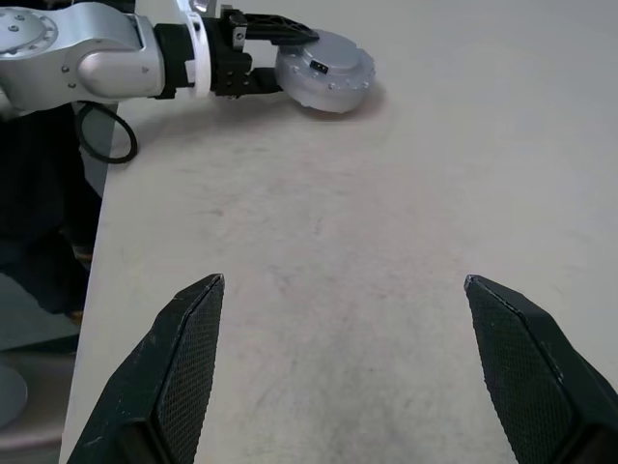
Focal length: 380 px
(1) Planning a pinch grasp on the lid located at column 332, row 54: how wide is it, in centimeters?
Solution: 8.7 centimeters.
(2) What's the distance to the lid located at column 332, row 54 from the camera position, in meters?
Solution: 0.328 meters.
